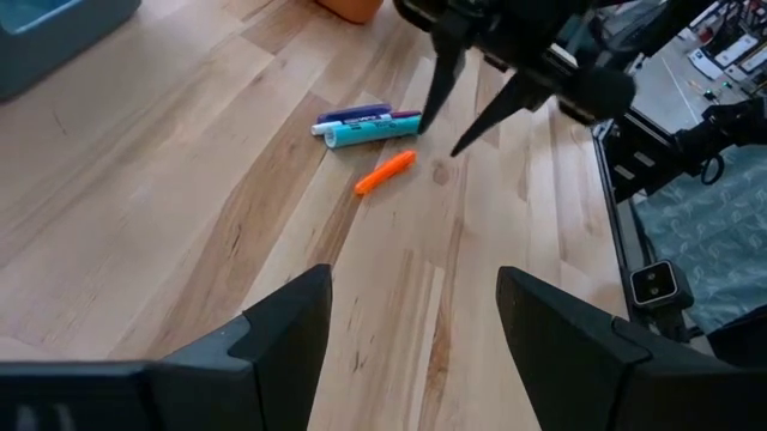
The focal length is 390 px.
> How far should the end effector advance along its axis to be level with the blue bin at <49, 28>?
15.6 cm
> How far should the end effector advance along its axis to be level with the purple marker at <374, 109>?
30.1 cm
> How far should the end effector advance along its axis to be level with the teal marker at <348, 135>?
25.2 cm
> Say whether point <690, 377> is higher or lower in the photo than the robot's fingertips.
lower
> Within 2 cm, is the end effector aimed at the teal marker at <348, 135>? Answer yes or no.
no
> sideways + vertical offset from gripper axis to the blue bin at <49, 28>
left by 21.0 cm; up by 8.4 cm
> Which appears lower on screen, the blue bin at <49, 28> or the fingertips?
the fingertips
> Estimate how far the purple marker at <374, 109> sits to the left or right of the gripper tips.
left by 2.2 cm
